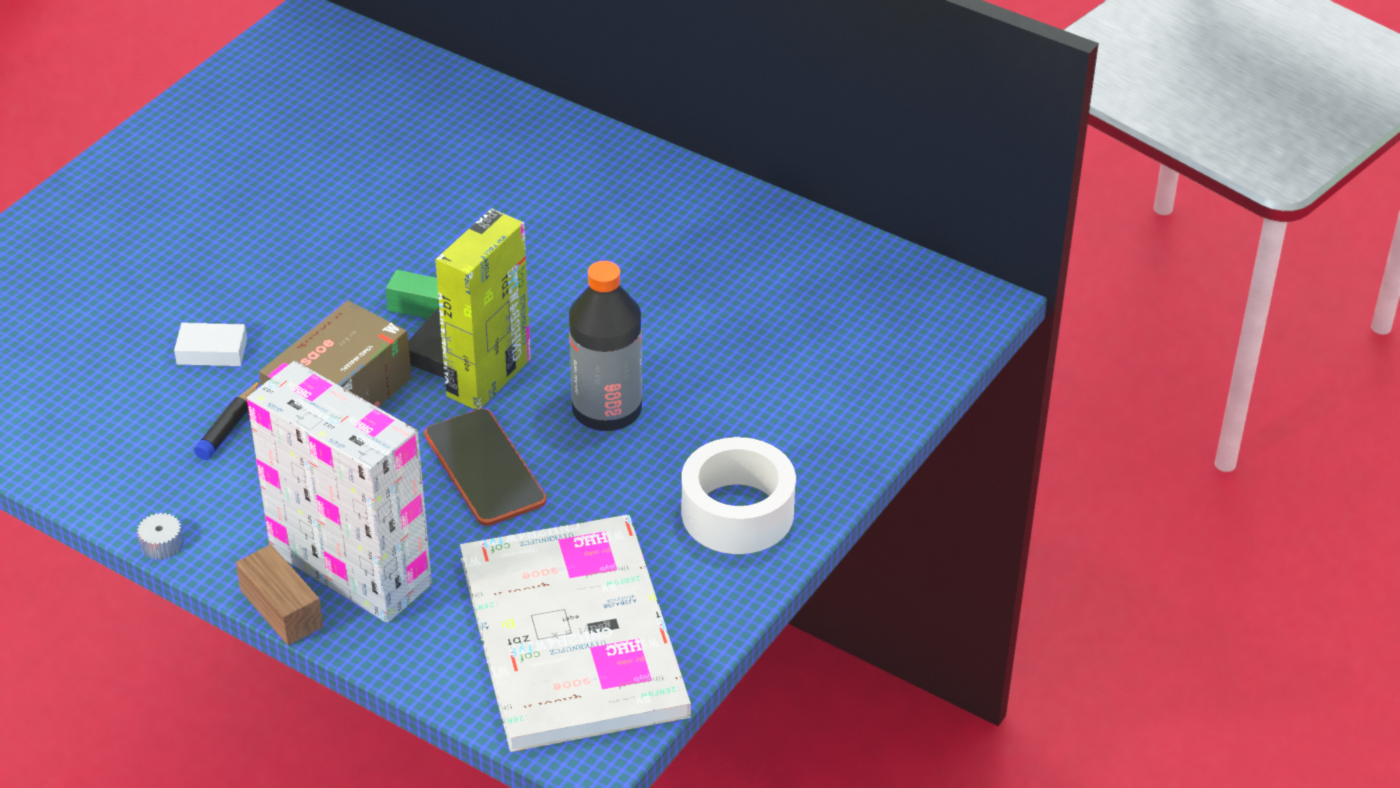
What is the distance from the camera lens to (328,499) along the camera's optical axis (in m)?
2.324

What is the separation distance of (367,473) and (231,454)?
0.332 metres

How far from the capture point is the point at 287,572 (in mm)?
2377

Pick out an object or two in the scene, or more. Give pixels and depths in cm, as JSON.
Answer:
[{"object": "phone", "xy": [485, 467], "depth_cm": 252.1}]

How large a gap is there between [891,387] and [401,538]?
21.74 inches

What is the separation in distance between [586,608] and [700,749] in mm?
824

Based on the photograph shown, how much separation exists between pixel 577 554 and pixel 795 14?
0.632 m

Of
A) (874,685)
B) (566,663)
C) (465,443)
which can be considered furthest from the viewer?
(874,685)

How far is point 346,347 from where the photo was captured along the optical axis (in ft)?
8.391

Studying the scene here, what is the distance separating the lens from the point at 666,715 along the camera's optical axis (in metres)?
2.302

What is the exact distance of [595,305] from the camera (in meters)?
2.480

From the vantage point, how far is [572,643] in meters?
2.345

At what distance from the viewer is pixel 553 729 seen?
2273 mm

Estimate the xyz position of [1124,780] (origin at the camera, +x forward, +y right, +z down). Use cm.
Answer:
(313.0, 50.6, 46.1)

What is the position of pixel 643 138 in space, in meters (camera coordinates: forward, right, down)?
(2.907, -0.063, -0.283)

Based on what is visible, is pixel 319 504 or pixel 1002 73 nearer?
pixel 319 504

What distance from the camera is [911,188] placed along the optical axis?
8.975 ft

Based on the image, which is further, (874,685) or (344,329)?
(874,685)
